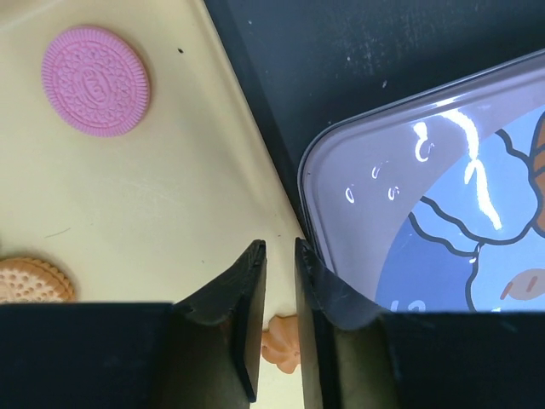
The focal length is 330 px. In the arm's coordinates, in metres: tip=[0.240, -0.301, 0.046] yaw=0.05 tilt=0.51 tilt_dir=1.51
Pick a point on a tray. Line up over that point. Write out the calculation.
Tray: pixel (154, 196)
Where the gripper would land: (276, 225)
Gap right in the image ≈ -0.060 m
Gap up in the image ≈ 0.017 m
Image right, in the arm's axes = (cos(yaw), sin(yaw)) = (cos(0.05), sin(0.05)) = (0.999, 0.050)
Image up, in the arm's axes = (-sin(yaw), cos(yaw)) = (-0.050, 0.999)
Move = gap right × image right + gap up × image up = -0.060 × (0.999, 0.050) + 0.017 × (-0.050, 0.999) = (-0.061, 0.014) m
New position = tip + move = (0.240, -0.301) + (-0.061, 0.014) = (0.179, -0.287) m
Length of the move = √((-0.061)² + 0.014²) = 0.063 m
Lined up to begin with (within 0.02 m)? 0.063 ≥ 0.02, so no
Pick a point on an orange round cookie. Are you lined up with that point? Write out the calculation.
Orange round cookie: pixel (30, 279)
Where the gripper would land: (276, 225)
Gap right in the image ≈ -0.126 m
Gap up in the image ≈ -0.023 m
Image right, in the arm's axes = (cos(yaw), sin(yaw)) = (cos(0.05), sin(0.05)) = (0.999, 0.050)
Image up, in the arm's axes = (-sin(yaw), cos(yaw)) = (-0.050, 0.999)
Move = gap right × image right + gap up × image up = -0.126 × (0.999, 0.050) + (-0.023) × (-0.050, 0.999) = (-0.125, -0.029) m
New position = tip + move = (0.240, -0.301) + (-0.125, -0.029) = (0.115, -0.330) m
Length of the move = √((-0.125)² + (-0.029)²) = 0.128 m
Lined up (within 0.02 m)? 0.128 ≥ 0.02, so no
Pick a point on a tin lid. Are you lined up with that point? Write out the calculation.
Tin lid: pixel (443, 196)
Where the gripper would land: (276, 225)
Gap right in the image ≈ 0.079 m
Gap up in the image ≈ 0.017 m
Image right, in the arm's axes = (cos(yaw), sin(yaw)) = (cos(0.05), sin(0.05)) = (0.999, 0.050)
Image up, in the arm's axes = (-sin(yaw), cos(yaw)) = (-0.050, 0.999)
Move = gap right × image right + gap up × image up = 0.079 × (0.999, 0.050) + 0.017 × (-0.050, 0.999) = (0.078, 0.021) m
New position = tip + move = (0.240, -0.301) + (0.078, 0.021) = (0.318, -0.280) m
Length of the move = √(0.078² + 0.021²) = 0.081 m
Lined up (within 0.02 m)? 0.081 ≥ 0.02, so no
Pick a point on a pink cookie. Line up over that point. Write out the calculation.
Pink cookie: pixel (96, 81)
Where the gripper would land: (276, 225)
Gap right in the image ≈ -0.075 m
Gap up in the image ≈ 0.071 m
Image right, in the arm's axes = (cos(yaw), sin(yaw)) = (cos(0.05), sin(0.05)) = (0.999, 0.050)
Image up, in the arm's axes = (-sin(yaw), cos(yaw)) = (-0.050, 0.999)
Move = gap right × image right + gap up × image up = -0.075 × (0.999, 0.050) + 0.071 × (-0.050, 0.999) = (-0.078, 0.067) m
New position = tip + move = (0.240, -0.301) + (-0.078, 0.067) = (0.162, -0.234) m
Length of the move = √((-0.078)² + 0.067²) = 0.103 m
Lined up to begin with (within 0.02 m)? 0.103 ≥ 0.02, so no
